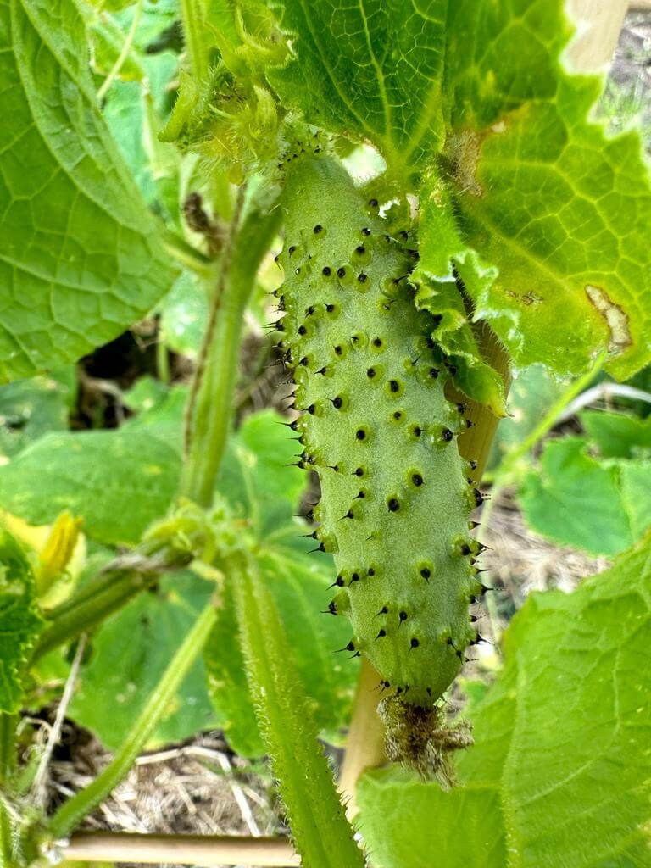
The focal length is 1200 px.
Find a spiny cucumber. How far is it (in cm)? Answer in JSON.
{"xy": [375, 435], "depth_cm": 20.4}
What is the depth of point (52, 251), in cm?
28.0
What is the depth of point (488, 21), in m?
0.189
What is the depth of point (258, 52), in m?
0.209
